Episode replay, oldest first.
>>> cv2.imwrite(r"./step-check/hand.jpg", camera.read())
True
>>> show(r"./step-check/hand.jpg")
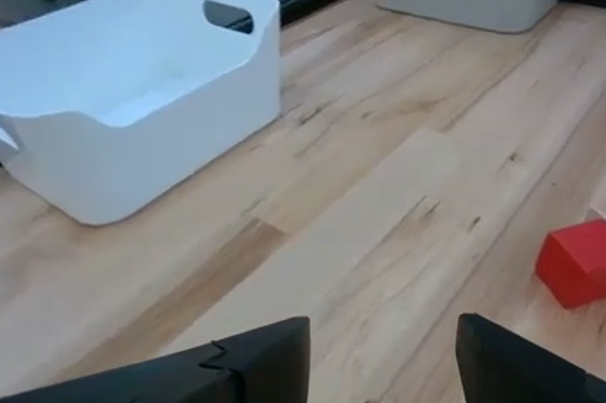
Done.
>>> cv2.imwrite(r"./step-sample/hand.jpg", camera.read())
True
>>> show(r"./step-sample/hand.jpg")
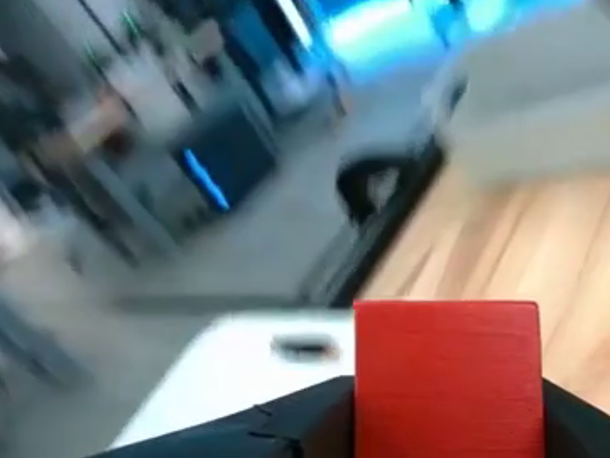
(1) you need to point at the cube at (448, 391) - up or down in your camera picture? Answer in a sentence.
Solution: To aim directly at the cube at (448, 391), the end effector must shift, in its own camera frame, up.
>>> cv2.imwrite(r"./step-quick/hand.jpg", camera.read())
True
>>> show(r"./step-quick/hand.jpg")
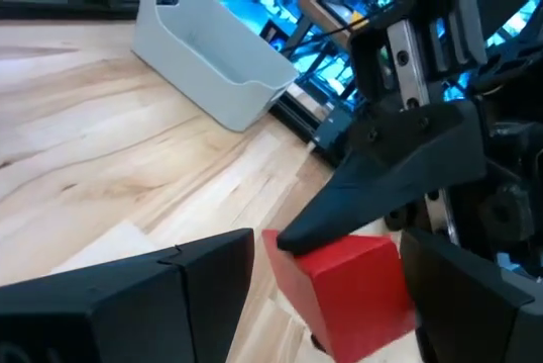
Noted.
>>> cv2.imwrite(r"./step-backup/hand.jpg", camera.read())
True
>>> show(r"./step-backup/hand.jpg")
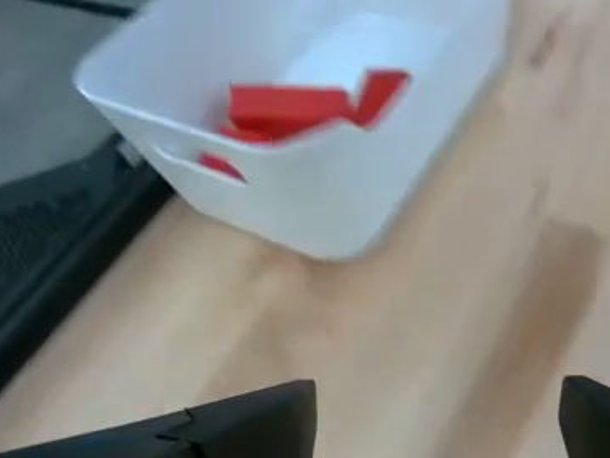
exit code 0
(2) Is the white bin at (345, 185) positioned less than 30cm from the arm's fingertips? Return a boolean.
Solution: true
